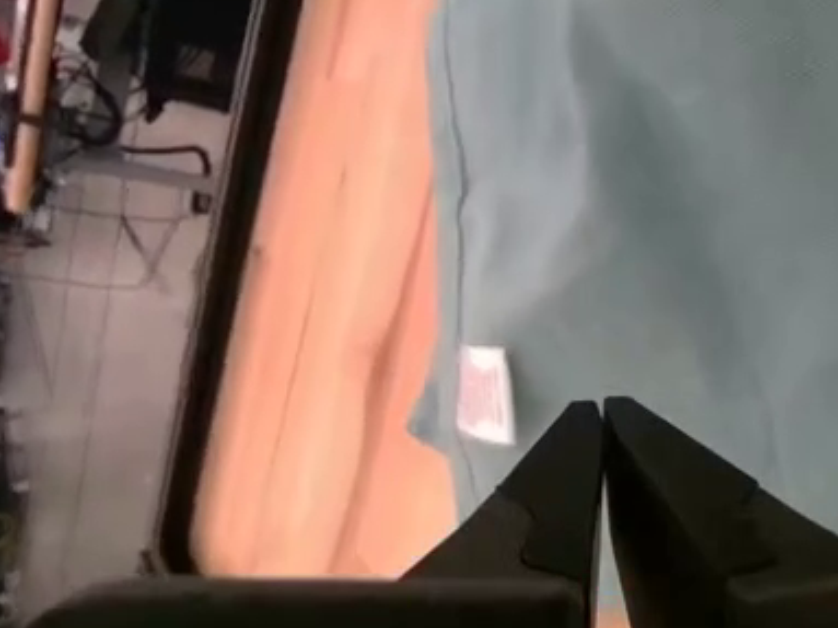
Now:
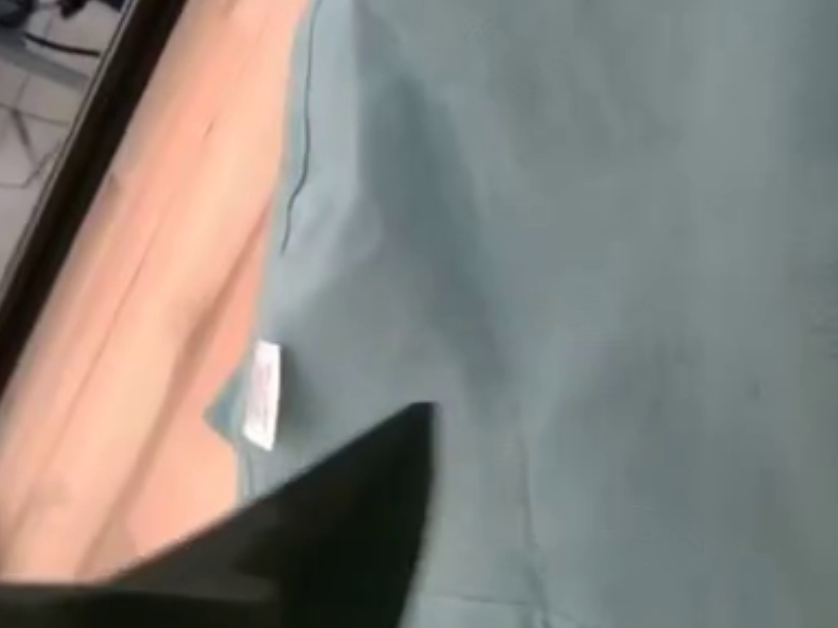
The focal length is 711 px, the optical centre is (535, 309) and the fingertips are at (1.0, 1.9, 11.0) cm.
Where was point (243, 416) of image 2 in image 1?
[457, 424]
